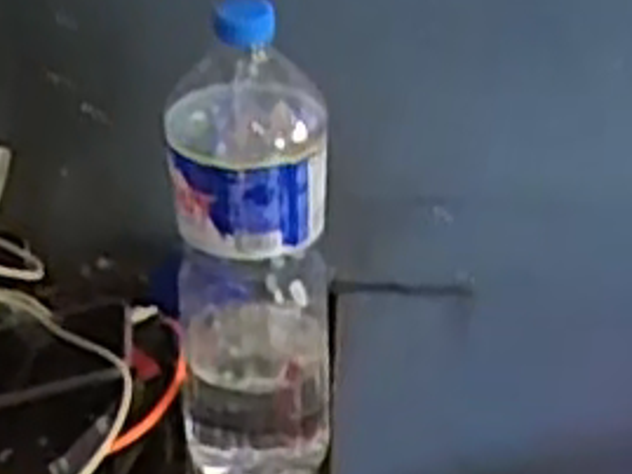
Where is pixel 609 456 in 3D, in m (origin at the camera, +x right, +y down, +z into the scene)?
(0.251, 0.187, 1.131)

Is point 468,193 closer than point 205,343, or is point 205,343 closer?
point 205,343

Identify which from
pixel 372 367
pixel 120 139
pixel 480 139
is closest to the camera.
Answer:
pixel 480 139

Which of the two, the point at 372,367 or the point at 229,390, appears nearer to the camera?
the point at 229,390

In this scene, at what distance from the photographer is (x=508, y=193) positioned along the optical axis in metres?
0.920

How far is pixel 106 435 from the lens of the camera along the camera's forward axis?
743mm

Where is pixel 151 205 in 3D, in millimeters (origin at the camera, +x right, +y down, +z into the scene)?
(-118, -23, 964)

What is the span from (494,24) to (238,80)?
14.1cm

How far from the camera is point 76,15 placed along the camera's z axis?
90.6 cm

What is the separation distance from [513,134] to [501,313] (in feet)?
0.683

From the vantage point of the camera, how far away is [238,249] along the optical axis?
71.7 centimetres

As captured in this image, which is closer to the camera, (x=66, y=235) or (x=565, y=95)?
(x=565, y=95)

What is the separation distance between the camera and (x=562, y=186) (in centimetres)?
91.7

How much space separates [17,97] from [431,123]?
277mm

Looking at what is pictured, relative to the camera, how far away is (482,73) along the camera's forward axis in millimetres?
781

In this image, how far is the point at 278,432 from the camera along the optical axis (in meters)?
0.843

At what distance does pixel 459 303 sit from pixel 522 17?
1.089 ft

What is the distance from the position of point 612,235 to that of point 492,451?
23.8 cm

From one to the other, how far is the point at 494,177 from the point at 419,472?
0.309 meters

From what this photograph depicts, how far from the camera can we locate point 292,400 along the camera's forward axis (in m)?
0.835

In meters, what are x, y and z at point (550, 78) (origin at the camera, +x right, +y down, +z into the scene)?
(0.140, -0.094, 0.797)

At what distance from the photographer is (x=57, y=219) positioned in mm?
977

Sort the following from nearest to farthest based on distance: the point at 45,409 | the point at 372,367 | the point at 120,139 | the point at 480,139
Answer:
the point at 45,409, the point at 480,139, the point at 120,139, the point at 372,367
